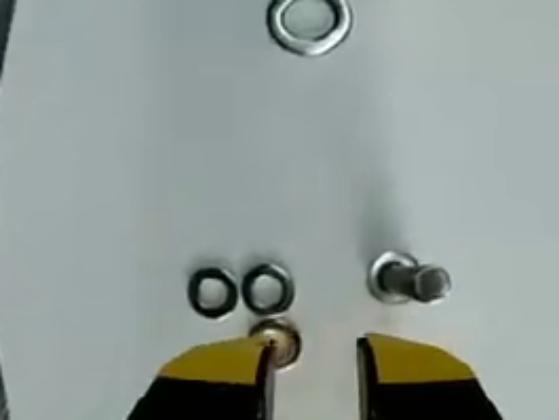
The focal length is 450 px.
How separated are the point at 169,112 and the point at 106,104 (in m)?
0.03

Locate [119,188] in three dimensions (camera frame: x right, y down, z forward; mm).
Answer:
(-65, -7, 171)

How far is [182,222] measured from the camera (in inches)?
6.57

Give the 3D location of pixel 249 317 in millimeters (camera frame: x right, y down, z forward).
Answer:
(-11, 40, 160)

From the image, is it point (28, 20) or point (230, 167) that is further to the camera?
point (28, 20)

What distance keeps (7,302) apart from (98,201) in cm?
6.8

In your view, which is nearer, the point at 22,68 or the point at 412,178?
the point at 412,178

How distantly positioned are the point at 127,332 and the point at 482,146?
15.7 centimetres

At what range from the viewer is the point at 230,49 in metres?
0.17

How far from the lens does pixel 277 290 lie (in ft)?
0.53

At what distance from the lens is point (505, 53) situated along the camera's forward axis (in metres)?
0.16

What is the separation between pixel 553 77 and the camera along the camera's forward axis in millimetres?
159

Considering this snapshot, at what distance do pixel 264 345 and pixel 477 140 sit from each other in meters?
0.11

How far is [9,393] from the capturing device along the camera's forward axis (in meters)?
0.17

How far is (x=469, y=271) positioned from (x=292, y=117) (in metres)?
0.09

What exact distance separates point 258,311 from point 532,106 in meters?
0.14

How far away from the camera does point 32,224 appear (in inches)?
6.83

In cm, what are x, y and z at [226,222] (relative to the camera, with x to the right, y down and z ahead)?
(-2.0, 0.5, 16.5)

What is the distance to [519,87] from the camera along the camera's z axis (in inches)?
6.32

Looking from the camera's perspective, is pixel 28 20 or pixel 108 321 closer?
pixel 108 321

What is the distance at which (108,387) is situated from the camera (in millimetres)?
162
